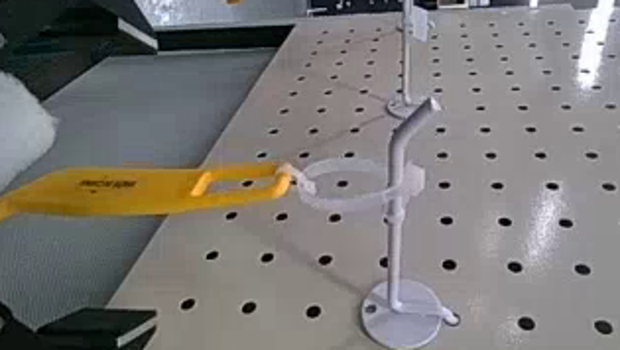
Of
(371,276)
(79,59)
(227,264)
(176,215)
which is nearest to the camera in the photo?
(371,276)

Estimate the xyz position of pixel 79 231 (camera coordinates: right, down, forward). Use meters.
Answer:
(-0.151, 0.037, 0.296)

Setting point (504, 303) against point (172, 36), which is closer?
point (504, 303)

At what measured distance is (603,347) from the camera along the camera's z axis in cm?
14.7

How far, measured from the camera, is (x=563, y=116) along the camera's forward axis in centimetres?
26.9

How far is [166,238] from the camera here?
234 millimetres

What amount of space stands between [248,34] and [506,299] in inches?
17.38

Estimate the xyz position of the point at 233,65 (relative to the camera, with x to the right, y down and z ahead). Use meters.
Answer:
(-0.085, -0.123, 0.492)

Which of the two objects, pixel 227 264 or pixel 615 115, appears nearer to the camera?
pixel 227 264

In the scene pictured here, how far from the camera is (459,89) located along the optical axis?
0.32 m

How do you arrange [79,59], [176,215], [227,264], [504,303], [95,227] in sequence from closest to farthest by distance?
[504,303]
[227,264]
[176,215]
[95,227]
[79,59]

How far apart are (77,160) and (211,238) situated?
0.21 m

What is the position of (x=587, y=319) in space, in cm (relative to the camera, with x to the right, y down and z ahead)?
(11.0, 5.8, 15.6)

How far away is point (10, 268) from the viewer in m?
0.28

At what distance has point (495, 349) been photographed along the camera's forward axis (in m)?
0.15

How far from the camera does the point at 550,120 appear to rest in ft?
0.88

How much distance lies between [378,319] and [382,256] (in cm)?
3.6

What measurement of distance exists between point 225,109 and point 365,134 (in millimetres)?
171

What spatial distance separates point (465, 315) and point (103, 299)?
0.19 meters

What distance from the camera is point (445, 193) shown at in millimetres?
228

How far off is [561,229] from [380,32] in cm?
30.5

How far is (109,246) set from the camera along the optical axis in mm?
278

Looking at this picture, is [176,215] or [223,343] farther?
[176,215]
